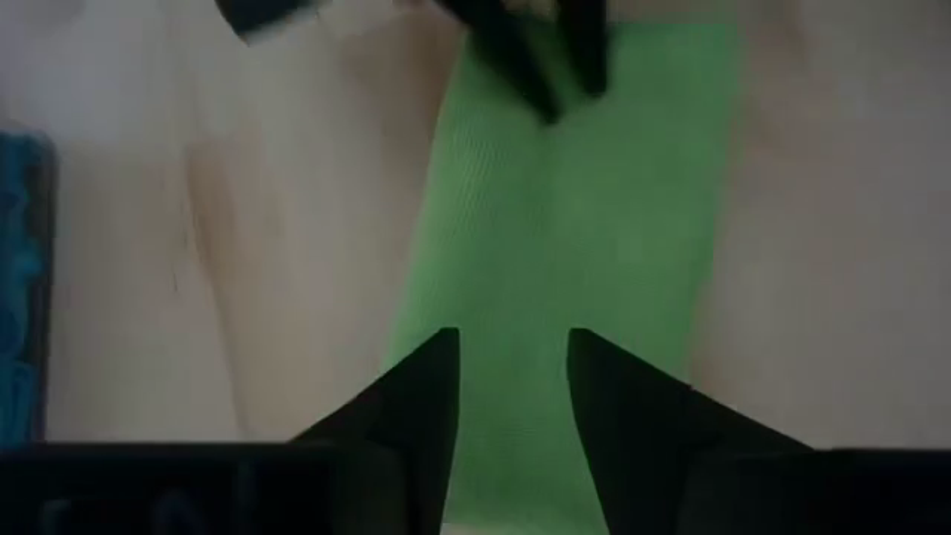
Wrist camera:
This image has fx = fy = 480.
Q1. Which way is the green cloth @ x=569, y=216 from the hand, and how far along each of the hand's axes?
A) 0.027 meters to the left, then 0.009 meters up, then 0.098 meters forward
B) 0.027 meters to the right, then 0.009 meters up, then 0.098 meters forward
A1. B

